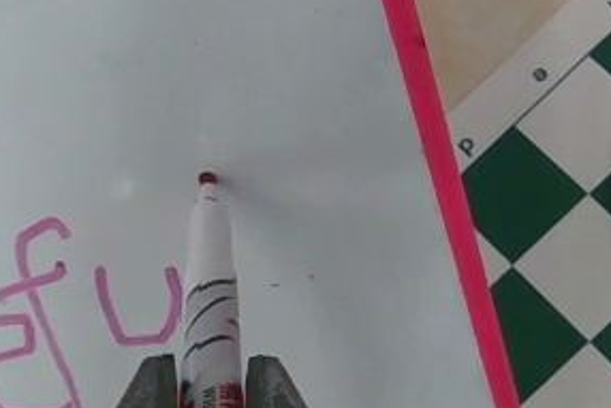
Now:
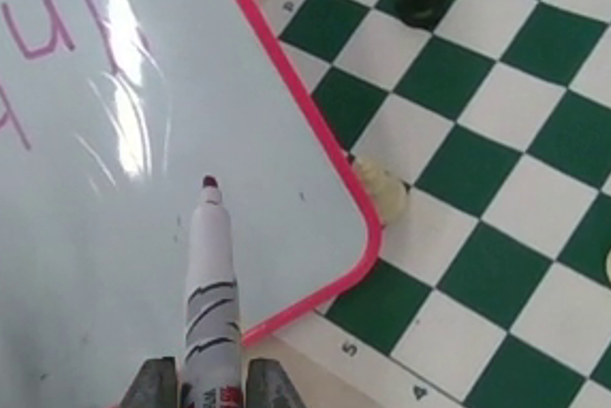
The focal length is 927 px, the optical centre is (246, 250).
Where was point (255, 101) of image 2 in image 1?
out of view
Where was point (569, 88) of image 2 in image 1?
out of view
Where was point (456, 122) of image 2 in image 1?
out of view
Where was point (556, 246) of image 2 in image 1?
out of view
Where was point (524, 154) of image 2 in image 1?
out of view
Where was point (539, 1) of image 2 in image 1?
out of view
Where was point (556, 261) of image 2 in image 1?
out of view
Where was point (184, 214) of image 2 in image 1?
out of view
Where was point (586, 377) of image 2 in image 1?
out of view
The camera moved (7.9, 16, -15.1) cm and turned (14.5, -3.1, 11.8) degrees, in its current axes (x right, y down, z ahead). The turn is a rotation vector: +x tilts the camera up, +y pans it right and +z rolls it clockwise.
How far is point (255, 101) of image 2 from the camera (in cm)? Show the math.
Match in image 1: out of view, so can't triangulate
Depth by eye ≈ 37.2 cm
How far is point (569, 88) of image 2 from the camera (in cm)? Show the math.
Match in image 1: out of view, so can't triangulate
Depth by eye ≈ 42.0 cm
